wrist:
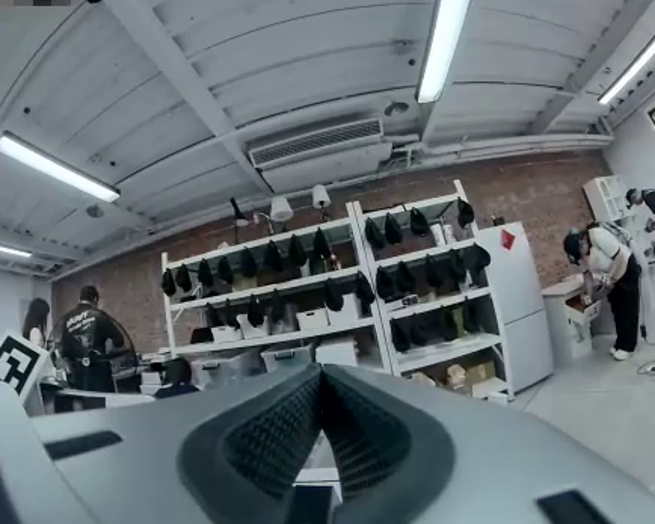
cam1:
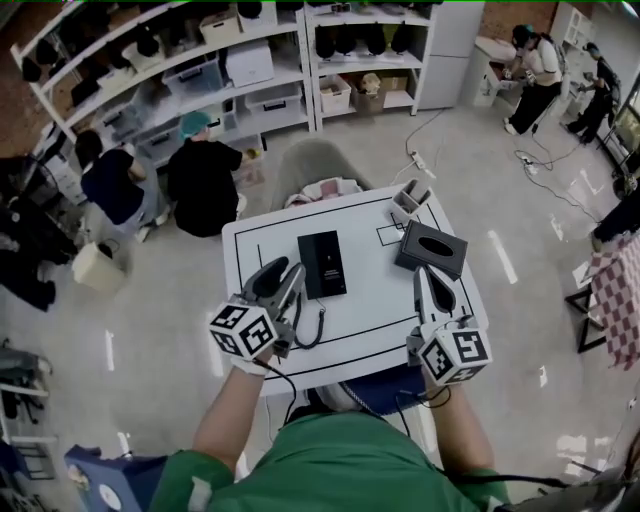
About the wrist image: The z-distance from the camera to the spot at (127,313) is 9.8 ft.
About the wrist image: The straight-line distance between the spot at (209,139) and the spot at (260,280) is 4.8 ft.
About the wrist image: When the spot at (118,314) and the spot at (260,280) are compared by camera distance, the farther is the spot at (118,314).
